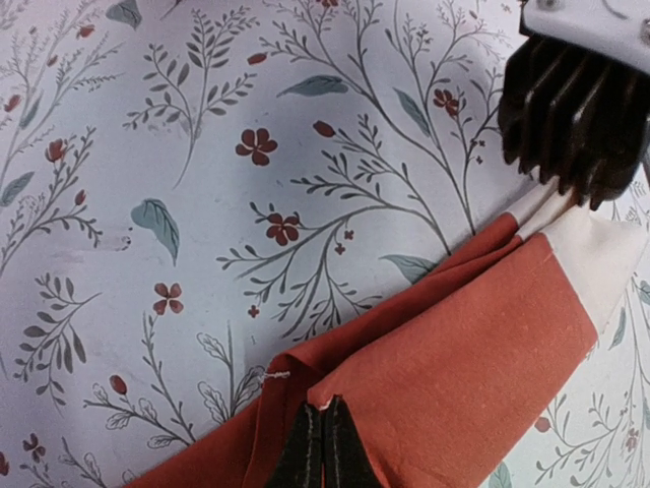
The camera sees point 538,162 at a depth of 6.4 cm.
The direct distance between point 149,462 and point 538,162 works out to 15.3 cm.
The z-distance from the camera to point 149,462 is 9.9 cm.
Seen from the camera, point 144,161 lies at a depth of 12.6 cm.
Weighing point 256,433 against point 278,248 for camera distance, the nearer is point 256,433.
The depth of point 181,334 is 11.3 cm.
